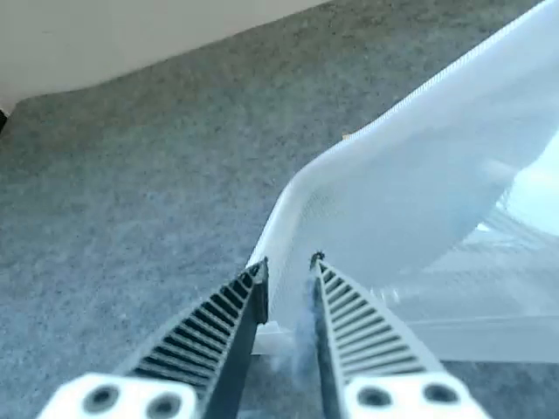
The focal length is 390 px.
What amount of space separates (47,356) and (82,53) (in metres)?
0.38

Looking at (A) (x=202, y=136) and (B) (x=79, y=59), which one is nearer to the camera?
(A) (x=202, y=136)

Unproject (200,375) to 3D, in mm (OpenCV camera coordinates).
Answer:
(-17, 36, 86)

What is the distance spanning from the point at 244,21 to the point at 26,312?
0.36 metres

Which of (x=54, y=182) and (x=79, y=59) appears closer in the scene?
(x=54, y=182)

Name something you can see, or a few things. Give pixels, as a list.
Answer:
- translucent pouch (437, 192)

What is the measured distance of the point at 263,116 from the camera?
0.36m

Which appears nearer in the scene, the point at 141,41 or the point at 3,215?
the point at 3,215

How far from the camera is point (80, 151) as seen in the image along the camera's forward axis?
1.344 feet

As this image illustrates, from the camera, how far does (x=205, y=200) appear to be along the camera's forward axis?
31.9cm

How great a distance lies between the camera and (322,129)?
32.9 centimetres

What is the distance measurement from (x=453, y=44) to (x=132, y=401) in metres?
0.37

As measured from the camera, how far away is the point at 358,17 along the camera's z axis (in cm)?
41.1

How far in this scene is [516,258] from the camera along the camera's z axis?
22.0 cm

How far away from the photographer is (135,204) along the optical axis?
339mm

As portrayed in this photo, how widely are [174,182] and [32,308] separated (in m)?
0.14

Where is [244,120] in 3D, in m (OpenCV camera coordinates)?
(-0.034, -0.084, 0.366)

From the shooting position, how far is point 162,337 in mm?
94
